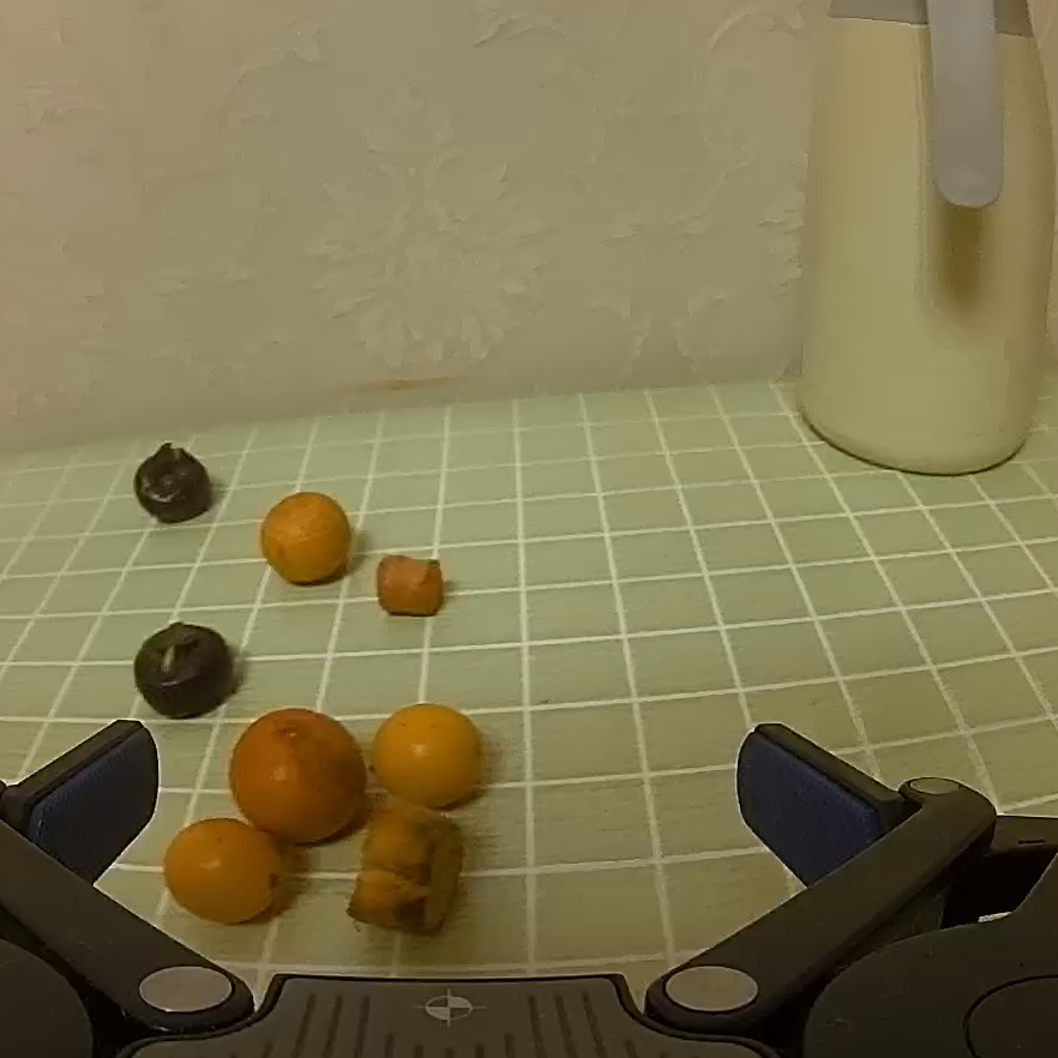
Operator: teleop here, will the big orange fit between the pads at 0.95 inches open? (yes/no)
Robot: no
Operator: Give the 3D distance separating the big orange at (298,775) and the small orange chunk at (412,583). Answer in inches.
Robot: around 4.4 inches
